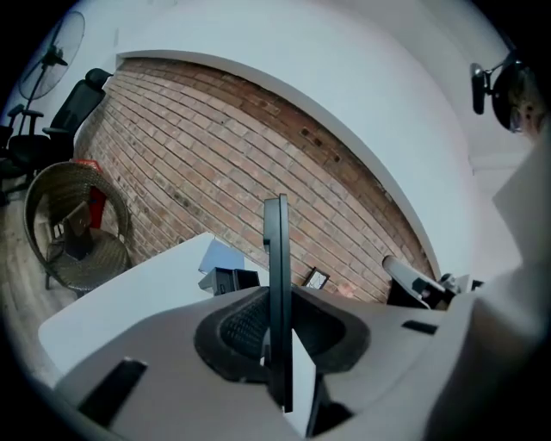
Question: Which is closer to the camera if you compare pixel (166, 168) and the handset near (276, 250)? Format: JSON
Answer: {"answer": "handset near (276, 250)"}

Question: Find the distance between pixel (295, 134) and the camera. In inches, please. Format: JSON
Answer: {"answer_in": 20.4}

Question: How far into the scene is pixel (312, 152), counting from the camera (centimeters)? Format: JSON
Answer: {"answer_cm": 53.4}

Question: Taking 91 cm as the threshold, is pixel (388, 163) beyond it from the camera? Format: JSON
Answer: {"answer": false}

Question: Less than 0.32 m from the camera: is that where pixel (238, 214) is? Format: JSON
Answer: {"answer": false}

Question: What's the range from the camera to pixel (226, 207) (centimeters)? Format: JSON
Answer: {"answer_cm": 54.2}

